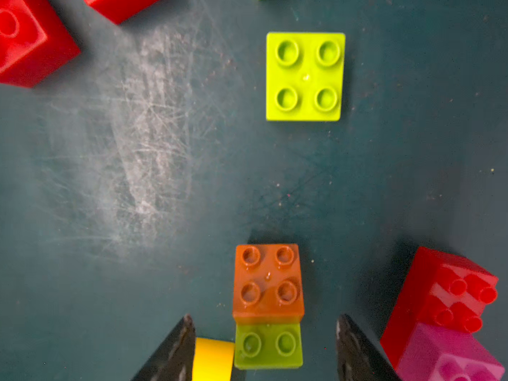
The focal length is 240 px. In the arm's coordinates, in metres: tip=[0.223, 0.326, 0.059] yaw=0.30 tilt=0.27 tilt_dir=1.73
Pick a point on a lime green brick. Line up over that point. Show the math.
Lime green brick: pixel (268, 346)
Going straight down, the gripper lands at: (257, 313)
Error right in the picture ≈ 0.004 m
Error up in the picture ≈ -0.014 m
Picture right, in the arm's axes = (cos(yaw), sin(yaw)) = (cos(0.30), sin(0.30)) = (0.955, 0.296)
Picture up, in the arm's axes = (-sin(yaw), cos(yaw)) = (-0.296, 0.955)
Move = error right * picture right + error up * picture up = 0.004 * (0.955, 0.296) + (-0.014) * (-0.296, 0.955) = (0.008, -0.012) m
New position = tip + move = (0.223, 0.326) + (0.008, -0.012) = (0.231, 0.314) m
Length of the move = sqrt(0.008^2 + (-0.012)^2) = 0.014 m
Lined up to begin with (within 0.02 m)? 0.014 < 0.02, so yes
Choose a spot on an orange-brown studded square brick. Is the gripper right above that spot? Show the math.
Orange-brown studded square brick: pixel (268, 281)
Going straight down, the gripper lands at: (257, 313)
Error right in the picture ≈ 0.005 m
Error up in the picture ≈ 0.010 m
Picture right, in the arm's axes = (cos(yaw), sin(yaw)) = (cos(0.30), sin(0.30)) = (0.955, 0.296)
Picture up, in the arm's axes = (-sin(yaw), cos(yaw)) = (-0.296, 0.955)
Move = error right * picture right + error up * picture up = 0.005 * (0.955, 0.296) + 0.010 * (-0.296, 0.955) = (0.002, 0.011) m
New position = tip + move = (0.223, 0.326) + (0.002, 0.011) = (0.225, 0.337) m
Length of the move = sqrt(0.002^2 + 0.011^2) = 0.011 m
Lined up (within 0.02 m)? 0.011 < 0.02, so yes
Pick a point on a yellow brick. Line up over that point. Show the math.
Yellow brick: pixel (212, 367)
Going straight down, the gripper lands at: (257, 313)
Error right in the picture ≈ -0.026 m
Error up in the picture ≈ -0.054 m
Picture right, in the arm's axes = (cos(yaw), sin(yaw)) = (cos(0.30), sin(0.30)) = (0.955, 0.296)
Picture up, in the arm's axes = (-sin(yaw), cos(yaw)) = (-0.296, 0.955)
Move = error right * picture right + error up * picture up = -0.026 * (0.955, 0.296) + (-0.054) * (-0.296, 0.955) = (-0.009, -0.059) m
New position = tip + move = (0.223, 0.326) + (-0.009, -0.059) = (0.214, 0.267) m
Length of the move = sqrt((-0.009)^2 + (-0.059)^2) = 0.060 m
Lined up to begin with (within 0.02 m)? 0.060 >= 0.02, so no
